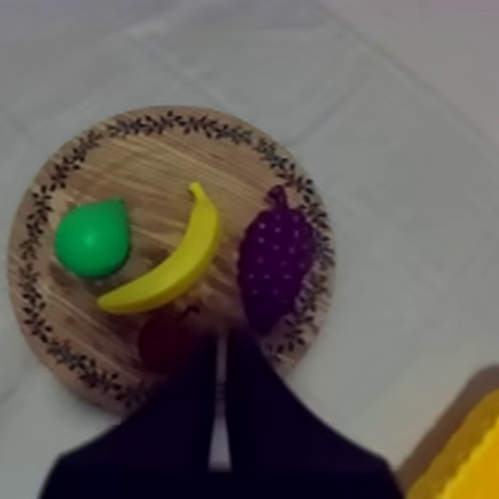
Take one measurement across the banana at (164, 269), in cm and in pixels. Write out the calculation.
Actual size ≈ 12.1 cm
Opposite edges: (130, 312), (215, 207)
Apparent size = √((215 − 130)² + (312 − 207)²) = 135 px
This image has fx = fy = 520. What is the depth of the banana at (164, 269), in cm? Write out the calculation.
Depth = focal length × actual size ÷ apparent size = 520 × 12.1 ÷ 135 = 46.6 cm
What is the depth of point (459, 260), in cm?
50.7
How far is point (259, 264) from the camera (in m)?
0.435
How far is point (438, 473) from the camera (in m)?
0.379
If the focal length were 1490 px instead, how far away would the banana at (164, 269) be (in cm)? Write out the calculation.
Depth = focal length × actual size ÷ apparent size = 1490 × 12.1 ÷ 135 = 133.5 cm
